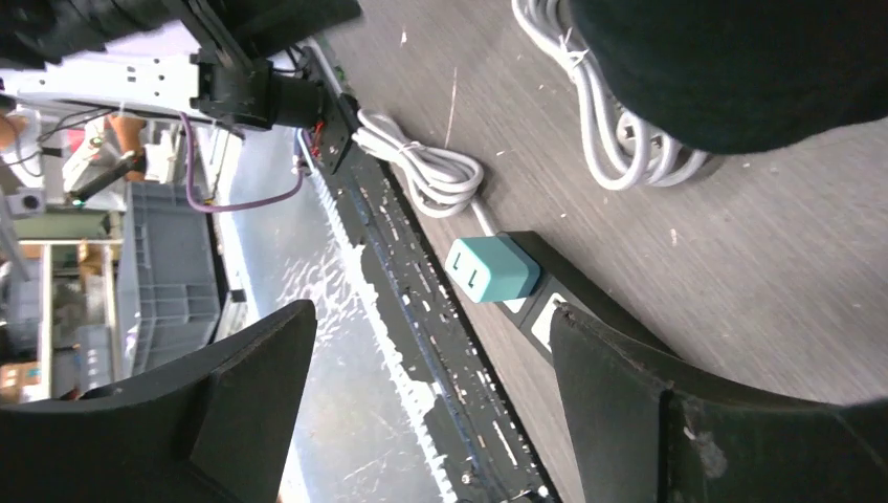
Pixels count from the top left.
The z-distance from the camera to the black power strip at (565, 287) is 10.9 inches.
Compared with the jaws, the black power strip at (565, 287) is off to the right.
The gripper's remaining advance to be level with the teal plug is 3.3 inches.
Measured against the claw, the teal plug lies right.
